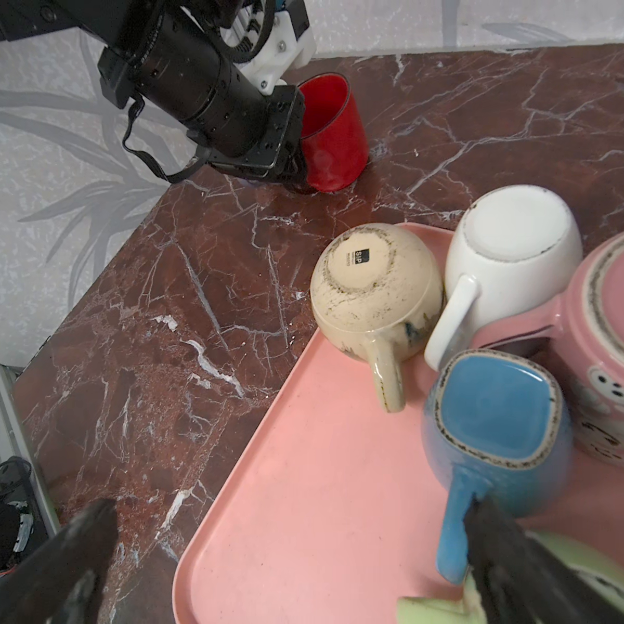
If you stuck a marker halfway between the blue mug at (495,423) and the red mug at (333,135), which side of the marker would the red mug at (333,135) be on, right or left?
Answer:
Left.
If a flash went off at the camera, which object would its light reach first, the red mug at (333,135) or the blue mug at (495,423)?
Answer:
The blue mug.
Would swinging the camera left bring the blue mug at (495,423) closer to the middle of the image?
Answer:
No.
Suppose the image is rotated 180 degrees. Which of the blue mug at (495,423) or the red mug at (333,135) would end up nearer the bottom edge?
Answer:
The red mug.
